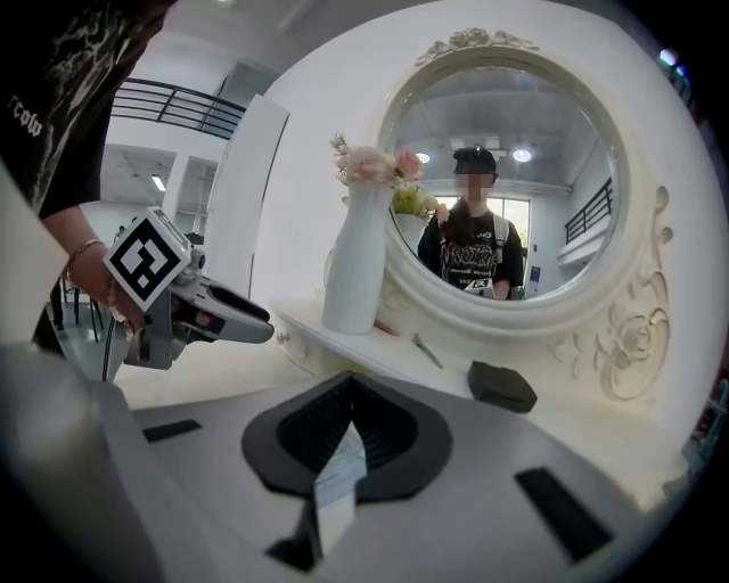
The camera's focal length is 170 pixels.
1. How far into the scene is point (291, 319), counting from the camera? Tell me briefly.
It's about 281 mm away.
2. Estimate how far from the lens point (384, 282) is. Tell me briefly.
About 304 mm.
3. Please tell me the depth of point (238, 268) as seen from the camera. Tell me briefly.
Close to 821 mm.
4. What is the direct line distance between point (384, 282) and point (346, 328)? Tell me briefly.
Estimated: 107 mm.
